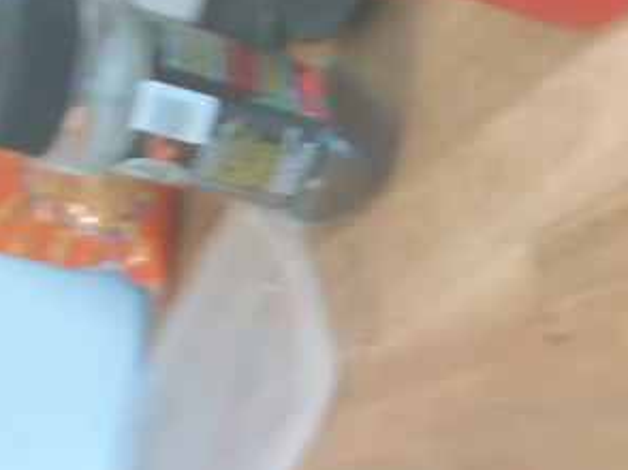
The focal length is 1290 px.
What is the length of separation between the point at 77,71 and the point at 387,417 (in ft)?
0.555

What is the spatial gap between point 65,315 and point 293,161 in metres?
0.254

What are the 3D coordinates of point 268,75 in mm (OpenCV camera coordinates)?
(-17, -60, 491)

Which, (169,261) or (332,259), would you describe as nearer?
(332,259)

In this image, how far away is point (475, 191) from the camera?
18.07 inches

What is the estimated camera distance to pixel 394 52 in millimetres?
526

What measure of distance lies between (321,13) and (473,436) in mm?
220

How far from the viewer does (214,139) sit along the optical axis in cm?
47.9

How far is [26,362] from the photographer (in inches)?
26.79

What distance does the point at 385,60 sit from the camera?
532mm

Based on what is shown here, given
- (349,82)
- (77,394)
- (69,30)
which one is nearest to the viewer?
(69,30)

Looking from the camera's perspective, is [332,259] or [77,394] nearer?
[332,259]

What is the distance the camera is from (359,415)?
0.497 meters

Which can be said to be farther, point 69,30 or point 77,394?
point 77,394

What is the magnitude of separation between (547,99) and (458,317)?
0.081m

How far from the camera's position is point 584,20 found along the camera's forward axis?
0.410 metres

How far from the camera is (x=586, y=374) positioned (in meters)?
0.390

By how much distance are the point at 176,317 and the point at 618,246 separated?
317 millimetres

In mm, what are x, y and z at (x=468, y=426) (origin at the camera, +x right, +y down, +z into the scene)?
(52, 64, 437)

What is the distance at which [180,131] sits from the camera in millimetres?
473

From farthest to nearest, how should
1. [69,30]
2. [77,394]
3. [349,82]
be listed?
[77,394] → [349,82] → [69,30]

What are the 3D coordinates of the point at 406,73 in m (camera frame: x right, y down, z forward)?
(0.037, -0.064, 0.515)

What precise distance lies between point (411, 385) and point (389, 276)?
4.8 cm
